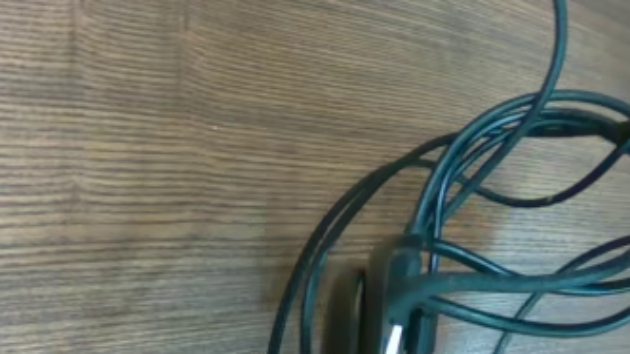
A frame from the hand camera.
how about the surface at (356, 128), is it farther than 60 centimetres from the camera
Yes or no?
No
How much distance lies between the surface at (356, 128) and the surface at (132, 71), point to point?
9.6 centimetres
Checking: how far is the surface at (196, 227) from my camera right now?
21.6 centimetres
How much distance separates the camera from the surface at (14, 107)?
18.8 centimetres
